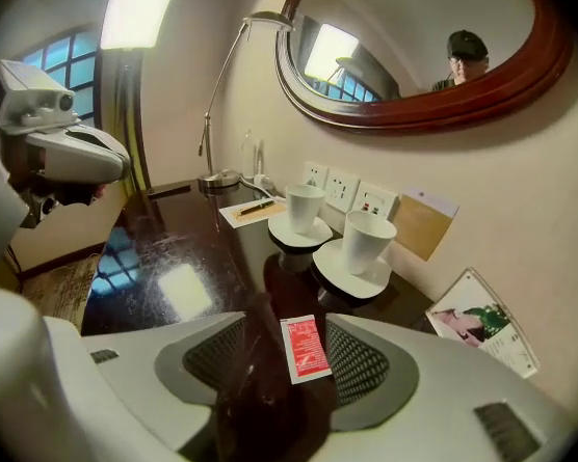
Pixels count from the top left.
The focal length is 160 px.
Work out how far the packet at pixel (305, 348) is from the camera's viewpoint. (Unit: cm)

Approximately 15.9 centimetres.

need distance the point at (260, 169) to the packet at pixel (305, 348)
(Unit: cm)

I'd say 69.0 centimetres.

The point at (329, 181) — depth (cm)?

Looks like 39.4 centimetres.

